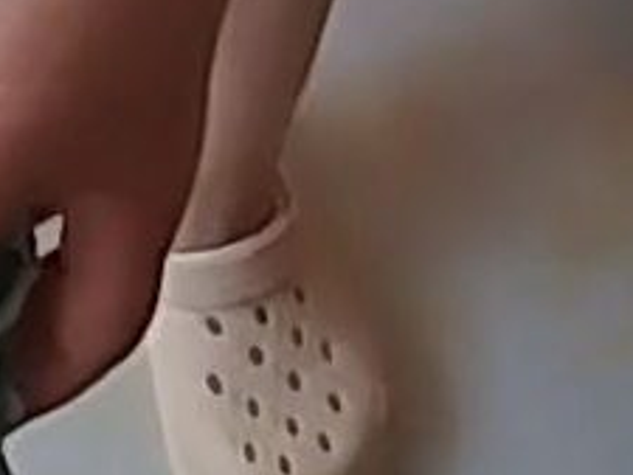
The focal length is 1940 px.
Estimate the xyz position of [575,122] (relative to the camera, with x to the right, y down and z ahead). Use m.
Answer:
(0.147, -0.066, 1.110)

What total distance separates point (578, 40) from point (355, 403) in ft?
1.045

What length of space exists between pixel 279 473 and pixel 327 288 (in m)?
0.096

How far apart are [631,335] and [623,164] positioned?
0.097 metres

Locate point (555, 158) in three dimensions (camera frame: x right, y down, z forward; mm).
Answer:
(136, -45, 1111)

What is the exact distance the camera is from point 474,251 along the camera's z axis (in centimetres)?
112.0

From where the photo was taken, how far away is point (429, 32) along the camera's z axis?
1.157 m

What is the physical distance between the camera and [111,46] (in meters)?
0.418

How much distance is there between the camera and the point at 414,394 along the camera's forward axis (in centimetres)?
94.5

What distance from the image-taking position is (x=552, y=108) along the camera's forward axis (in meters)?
1.119

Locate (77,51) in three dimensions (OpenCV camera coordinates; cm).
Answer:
(-5.1, -4.0, 41.5)

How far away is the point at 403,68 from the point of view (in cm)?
116.0

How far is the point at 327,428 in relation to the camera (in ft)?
2.919

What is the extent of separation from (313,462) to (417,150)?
31.3cm

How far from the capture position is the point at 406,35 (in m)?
1.162

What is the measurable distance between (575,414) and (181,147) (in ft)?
2.184

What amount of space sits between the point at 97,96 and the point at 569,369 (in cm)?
69.0

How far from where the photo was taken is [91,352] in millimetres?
456
